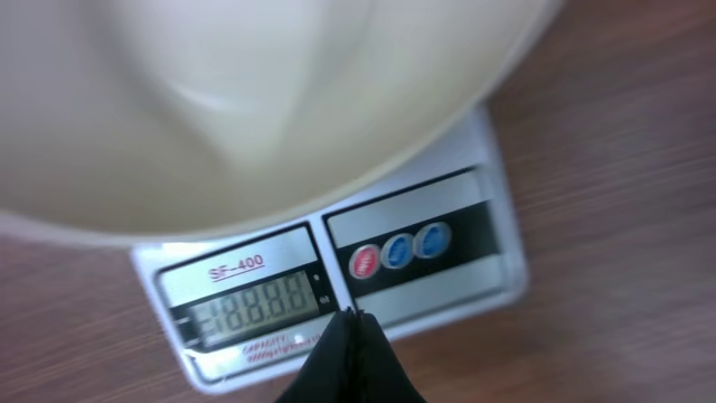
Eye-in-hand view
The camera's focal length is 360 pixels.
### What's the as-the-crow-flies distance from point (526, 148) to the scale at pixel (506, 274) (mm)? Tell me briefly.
60 mm or so.

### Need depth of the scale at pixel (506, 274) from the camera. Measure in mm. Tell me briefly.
154 mm, roughly.

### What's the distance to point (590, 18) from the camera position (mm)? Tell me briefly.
About 166 mm.

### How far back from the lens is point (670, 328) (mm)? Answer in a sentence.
Point (670, 328) sits about 174 mm away.

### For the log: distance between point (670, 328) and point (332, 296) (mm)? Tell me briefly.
Best guess: 165 mm.

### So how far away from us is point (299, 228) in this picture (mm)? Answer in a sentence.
I'd estimate 147 mm.

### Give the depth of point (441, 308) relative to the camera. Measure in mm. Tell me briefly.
About 155 mm.

